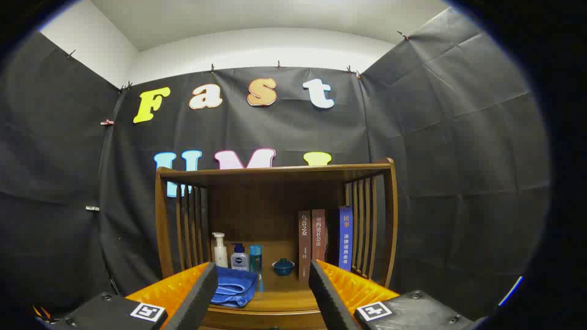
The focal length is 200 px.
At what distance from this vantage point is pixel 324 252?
0.54 meters

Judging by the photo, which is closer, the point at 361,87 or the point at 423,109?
the point at 423,109

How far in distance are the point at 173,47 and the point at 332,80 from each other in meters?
1.65

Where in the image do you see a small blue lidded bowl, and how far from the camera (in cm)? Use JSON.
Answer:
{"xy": [282, 267], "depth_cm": 55.7}

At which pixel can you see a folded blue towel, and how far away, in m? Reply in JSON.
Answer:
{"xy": [234, 288], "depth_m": 0.376}

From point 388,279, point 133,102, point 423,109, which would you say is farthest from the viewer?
point 133,102

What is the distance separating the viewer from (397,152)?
1095mm

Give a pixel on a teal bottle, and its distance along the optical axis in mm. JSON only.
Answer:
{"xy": [255, 258], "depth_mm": 548}

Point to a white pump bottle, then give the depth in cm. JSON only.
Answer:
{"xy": [219, 251], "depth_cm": 54.7}

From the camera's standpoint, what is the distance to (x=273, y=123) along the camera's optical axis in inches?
48.07

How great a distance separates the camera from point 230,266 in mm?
590

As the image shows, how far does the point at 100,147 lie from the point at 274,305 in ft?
4.80

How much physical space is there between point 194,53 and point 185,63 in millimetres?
183

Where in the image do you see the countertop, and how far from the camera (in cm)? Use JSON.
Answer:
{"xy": [284, 300], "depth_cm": 39.2}

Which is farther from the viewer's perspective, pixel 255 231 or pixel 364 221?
pixel 255 231

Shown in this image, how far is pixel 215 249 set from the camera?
55.3cm

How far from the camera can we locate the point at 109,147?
3.025ft

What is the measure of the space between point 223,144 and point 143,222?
0.74 meters

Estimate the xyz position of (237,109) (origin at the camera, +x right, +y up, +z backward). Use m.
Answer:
(-0.348, 0.420, -1.217)

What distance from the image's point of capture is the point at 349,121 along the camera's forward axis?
131.5 centimetres

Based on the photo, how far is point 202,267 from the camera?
11.4cm

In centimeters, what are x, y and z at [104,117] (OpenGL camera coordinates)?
(-131.9, 45.5, -91.2)
